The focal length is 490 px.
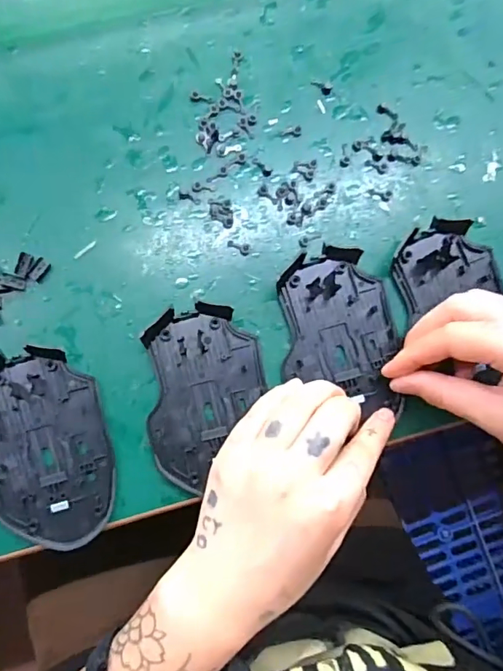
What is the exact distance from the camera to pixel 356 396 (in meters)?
0.306

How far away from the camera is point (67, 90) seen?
0.317 metres

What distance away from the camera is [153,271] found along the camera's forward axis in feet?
0.999

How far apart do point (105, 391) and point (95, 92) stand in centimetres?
18.9

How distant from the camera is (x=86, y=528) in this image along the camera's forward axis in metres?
0.267

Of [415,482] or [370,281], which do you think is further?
[415,482]

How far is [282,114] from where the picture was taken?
1.090 feet

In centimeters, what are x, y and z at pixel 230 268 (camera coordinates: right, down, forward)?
(-1.5, -3.9, 31.2)

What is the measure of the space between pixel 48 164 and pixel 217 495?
0.225 meters

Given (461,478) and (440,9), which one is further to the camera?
(461,478)

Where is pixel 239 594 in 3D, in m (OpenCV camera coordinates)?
(-0.007, 0.132, 0.235)

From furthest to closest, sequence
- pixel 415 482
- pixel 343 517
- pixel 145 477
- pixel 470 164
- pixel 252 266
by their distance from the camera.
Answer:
pixel 415 482 > pixel 470 164 > pixel 252 266 > pixel 145 477 > pixel 343 517

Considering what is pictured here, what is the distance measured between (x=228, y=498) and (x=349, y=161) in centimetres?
22.5

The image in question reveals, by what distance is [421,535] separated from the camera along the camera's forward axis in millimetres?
652

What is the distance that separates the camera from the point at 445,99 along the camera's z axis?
1.165 ft

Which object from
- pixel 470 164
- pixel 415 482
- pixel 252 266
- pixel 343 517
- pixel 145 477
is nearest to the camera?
pixel 343 517

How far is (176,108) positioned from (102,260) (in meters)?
0.107

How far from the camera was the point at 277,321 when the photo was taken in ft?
1.015

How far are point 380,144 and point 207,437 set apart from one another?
21.7cm

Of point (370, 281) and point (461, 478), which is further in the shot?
point (461, 478)

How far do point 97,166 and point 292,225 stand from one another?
0.416 ft

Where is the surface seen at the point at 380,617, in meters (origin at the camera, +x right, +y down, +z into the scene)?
(0.099, 0.222, 0.372)

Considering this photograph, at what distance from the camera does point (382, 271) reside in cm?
32.5
